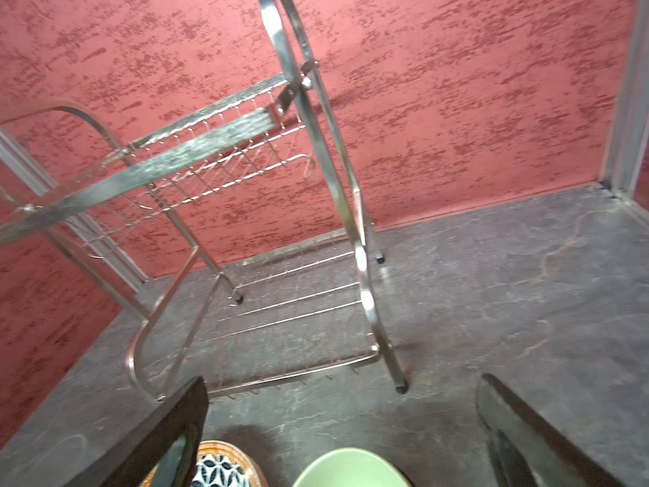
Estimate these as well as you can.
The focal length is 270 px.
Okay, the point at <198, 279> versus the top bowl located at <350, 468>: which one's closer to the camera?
the top bowl located at <350, 468>
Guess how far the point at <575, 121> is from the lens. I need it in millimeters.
approx. 441 millimeters
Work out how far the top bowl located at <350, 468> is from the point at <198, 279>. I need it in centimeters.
approx. 64.0 centimeters
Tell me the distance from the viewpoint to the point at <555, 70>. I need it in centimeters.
approx. 40.6 centimeters
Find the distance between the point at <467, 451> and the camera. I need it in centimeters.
approx. 27.5 centimeters
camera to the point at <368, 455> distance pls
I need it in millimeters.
approx. 210 millimeters
